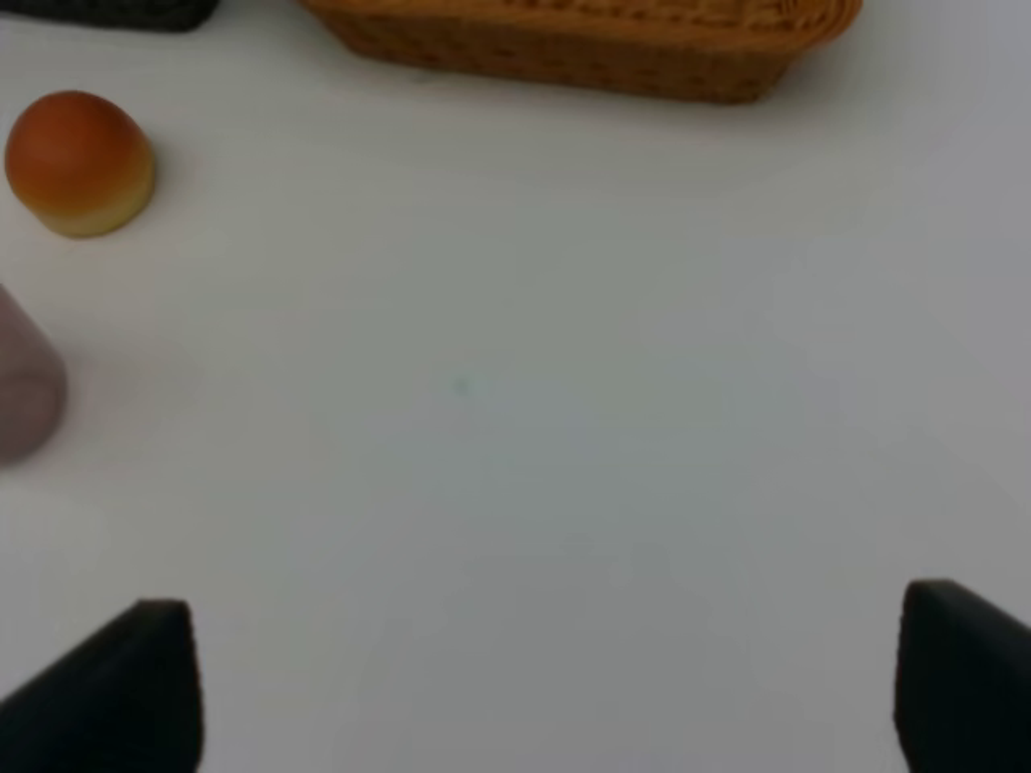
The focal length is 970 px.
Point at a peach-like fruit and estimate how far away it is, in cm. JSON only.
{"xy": [81, 160], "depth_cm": 44.9}
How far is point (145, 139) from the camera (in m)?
0.482
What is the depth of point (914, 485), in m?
0.382
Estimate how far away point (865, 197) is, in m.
0.455
